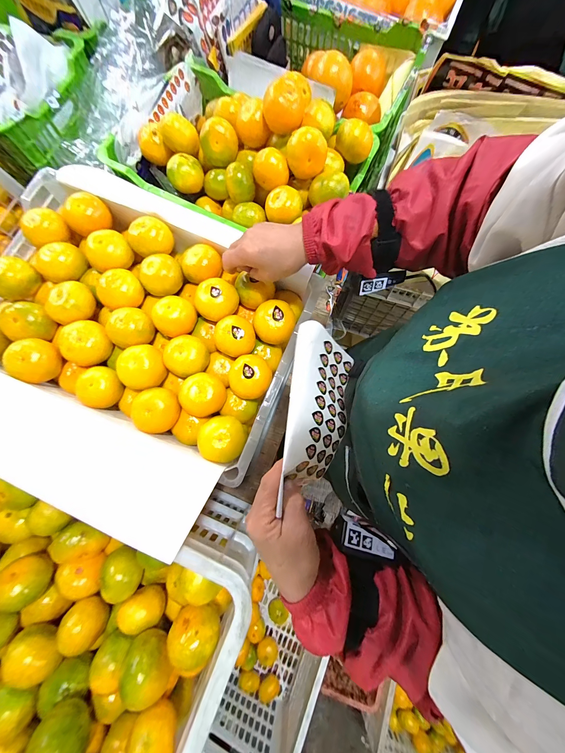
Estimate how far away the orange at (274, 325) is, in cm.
42.0
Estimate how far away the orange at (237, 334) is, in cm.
41.5
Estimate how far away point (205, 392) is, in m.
0.375
